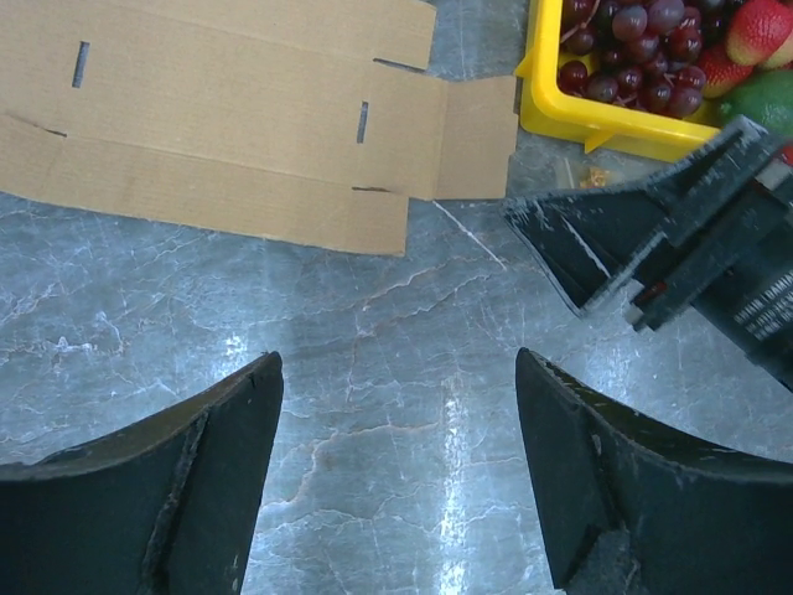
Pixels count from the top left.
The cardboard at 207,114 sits 24.1 cm from the gripper's fingertips.
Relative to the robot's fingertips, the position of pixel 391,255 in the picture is higher.
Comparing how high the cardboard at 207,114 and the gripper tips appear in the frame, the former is higher.
